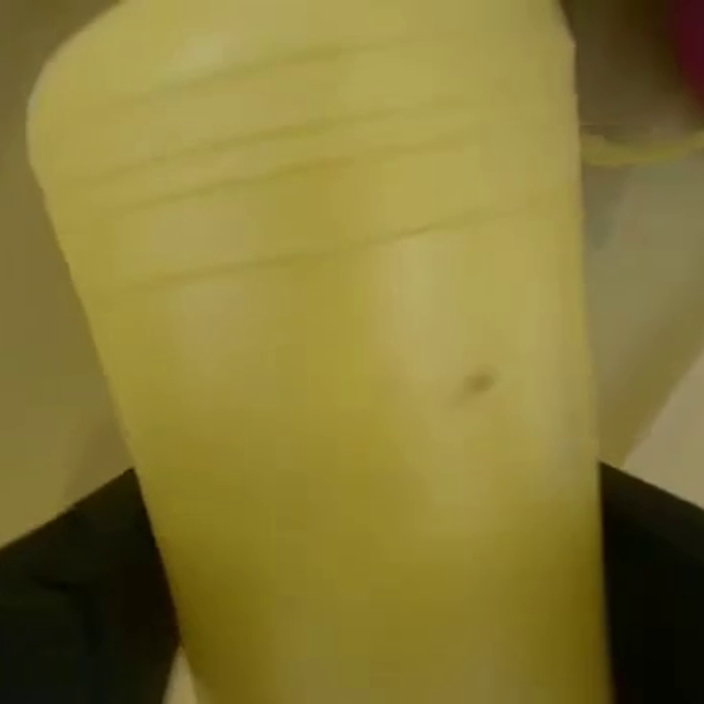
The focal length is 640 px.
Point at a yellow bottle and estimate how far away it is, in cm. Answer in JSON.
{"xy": [304, 153], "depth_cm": 5.8}
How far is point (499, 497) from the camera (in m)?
0.066
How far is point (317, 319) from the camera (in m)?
0.061
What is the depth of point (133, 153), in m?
0.062
